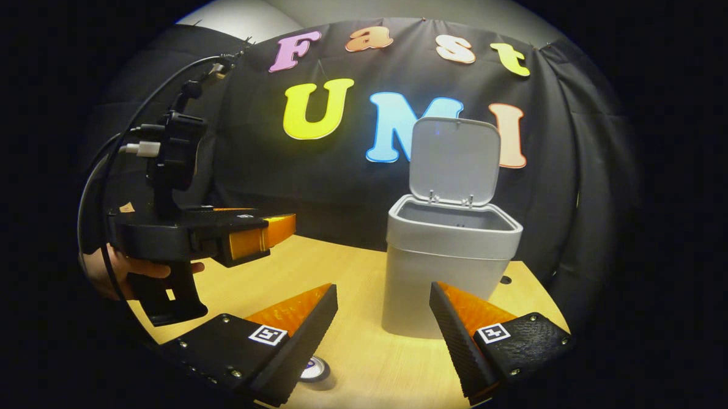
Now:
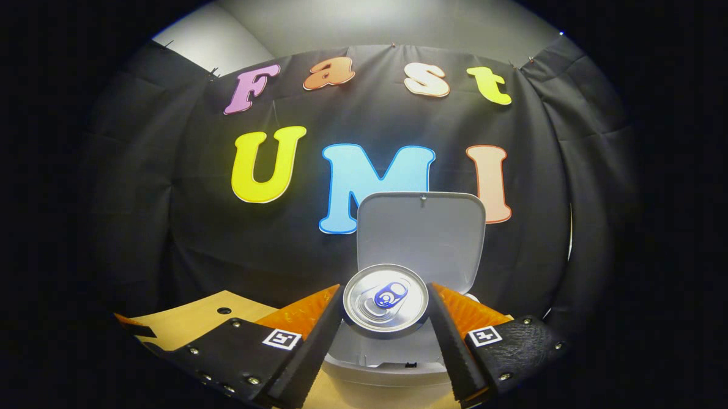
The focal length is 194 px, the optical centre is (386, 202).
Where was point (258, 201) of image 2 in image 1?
[310, 137]
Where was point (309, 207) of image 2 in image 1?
[356, 141]
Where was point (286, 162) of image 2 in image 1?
[336, 106]
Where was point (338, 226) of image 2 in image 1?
[382, 156]
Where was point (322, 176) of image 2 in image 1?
[370, 116]
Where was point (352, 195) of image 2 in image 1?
[395, 131]
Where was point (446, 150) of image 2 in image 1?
[472, 104]
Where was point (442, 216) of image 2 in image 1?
[469, 139]
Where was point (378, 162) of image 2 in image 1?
[417, 108]
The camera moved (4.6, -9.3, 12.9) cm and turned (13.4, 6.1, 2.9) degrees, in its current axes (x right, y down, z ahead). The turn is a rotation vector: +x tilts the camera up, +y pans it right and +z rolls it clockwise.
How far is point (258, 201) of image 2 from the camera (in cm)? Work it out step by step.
In image 1: (310, 137)
Lens distortion: too large to triangulate
Depth by eye ≈ 52.9 cm
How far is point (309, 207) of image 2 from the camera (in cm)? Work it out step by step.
In image 1: (356, 141)
Lens distortion: too large to triangulate
Depth by eye ≈ 54.6 cm
